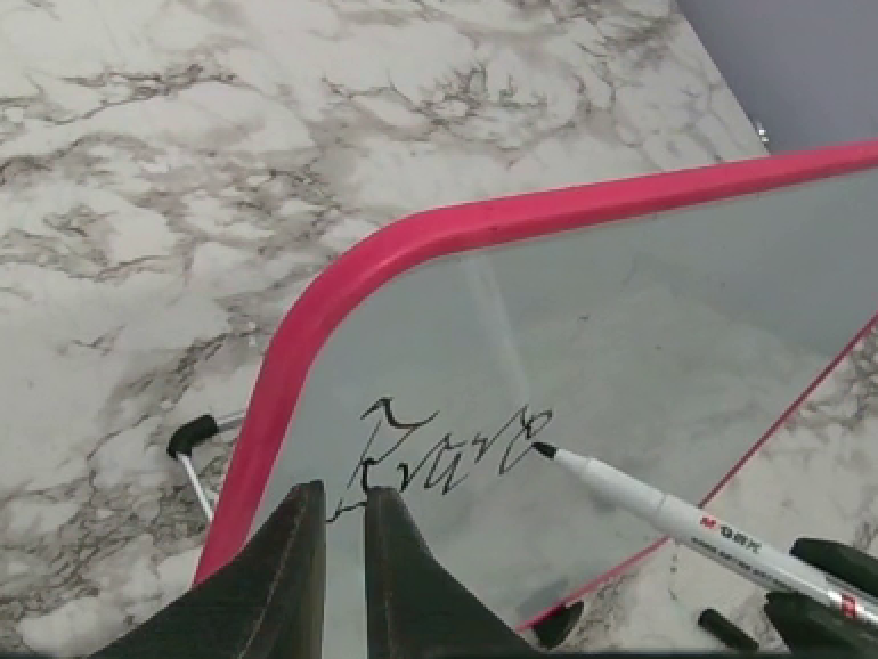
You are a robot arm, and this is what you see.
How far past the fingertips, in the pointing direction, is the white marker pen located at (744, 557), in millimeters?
Still 28 millimeters.
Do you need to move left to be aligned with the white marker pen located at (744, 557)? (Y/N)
N
